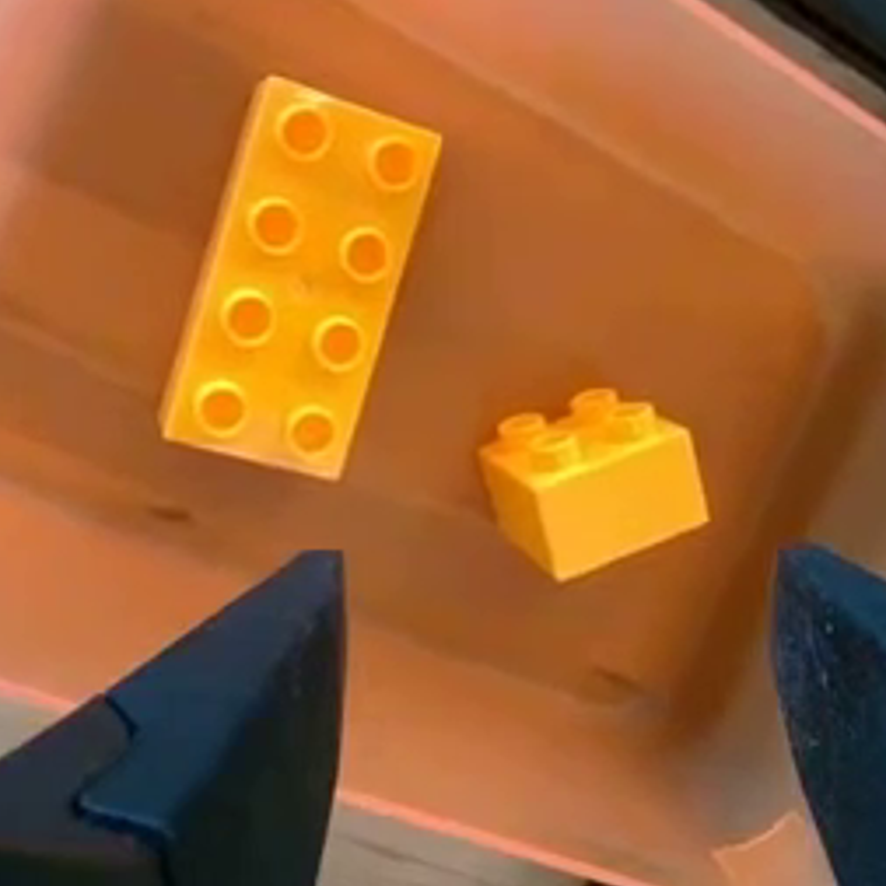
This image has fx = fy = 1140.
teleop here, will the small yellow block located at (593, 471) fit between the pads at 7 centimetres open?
Yes.
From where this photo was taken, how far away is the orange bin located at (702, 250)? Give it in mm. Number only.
242
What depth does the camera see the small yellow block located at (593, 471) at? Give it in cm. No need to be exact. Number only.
21
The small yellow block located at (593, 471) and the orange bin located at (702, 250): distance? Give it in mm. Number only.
64
